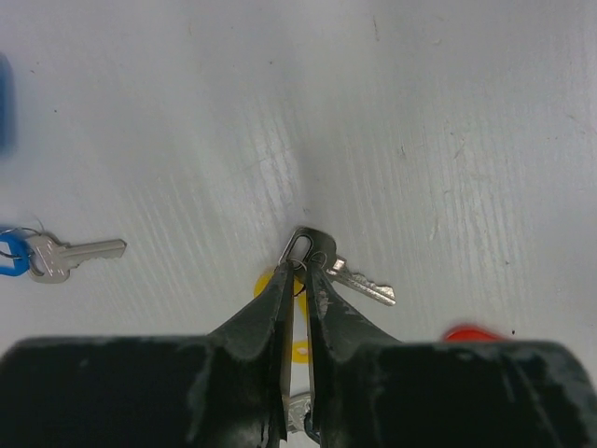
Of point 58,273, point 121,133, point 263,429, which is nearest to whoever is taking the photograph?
point 263,429

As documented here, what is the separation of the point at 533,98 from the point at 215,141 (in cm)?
11.7

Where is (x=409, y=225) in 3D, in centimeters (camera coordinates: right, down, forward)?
(4.2, 0.1, 14.5)

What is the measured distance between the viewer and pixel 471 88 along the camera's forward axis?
0.127 meters

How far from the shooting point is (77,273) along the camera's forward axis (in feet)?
0.559

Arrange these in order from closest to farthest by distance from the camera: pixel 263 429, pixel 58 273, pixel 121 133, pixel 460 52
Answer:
pixel 263 429, pixel 460 52, pixel 121 133, pixel 58 273

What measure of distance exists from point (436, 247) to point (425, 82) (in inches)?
2.49

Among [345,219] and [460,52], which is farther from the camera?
[345,219]

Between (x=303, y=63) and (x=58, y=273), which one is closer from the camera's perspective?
(x=303, y=63)

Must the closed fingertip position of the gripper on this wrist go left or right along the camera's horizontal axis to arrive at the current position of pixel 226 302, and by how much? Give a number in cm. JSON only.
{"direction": "left", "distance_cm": 3.3}

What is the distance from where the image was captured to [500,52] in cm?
12.3

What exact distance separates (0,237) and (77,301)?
1.71 inches

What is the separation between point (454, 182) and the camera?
13.8 cm

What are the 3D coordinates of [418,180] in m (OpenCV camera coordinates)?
(0.044, -0.016, 0.139)

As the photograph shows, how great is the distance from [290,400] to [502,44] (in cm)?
17.5

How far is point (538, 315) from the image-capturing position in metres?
0.151

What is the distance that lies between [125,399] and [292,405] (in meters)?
0.167

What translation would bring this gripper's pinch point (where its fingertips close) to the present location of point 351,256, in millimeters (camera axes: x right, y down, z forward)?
(22, -6, 3)

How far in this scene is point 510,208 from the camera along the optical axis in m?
0.138

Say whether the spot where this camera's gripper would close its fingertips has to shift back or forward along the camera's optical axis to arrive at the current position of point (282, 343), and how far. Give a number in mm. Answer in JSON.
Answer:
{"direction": "back", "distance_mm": 55}

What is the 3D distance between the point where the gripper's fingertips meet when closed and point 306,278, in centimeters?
0.5

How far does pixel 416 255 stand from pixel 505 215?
37 millimetres

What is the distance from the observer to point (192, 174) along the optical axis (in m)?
0.149

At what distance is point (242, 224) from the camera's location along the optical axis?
0.153 m

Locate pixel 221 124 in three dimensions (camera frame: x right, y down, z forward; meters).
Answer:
(-0.032, -0.038, 0.141)

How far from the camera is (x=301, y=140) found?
0.140 meters

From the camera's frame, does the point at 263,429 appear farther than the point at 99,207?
No
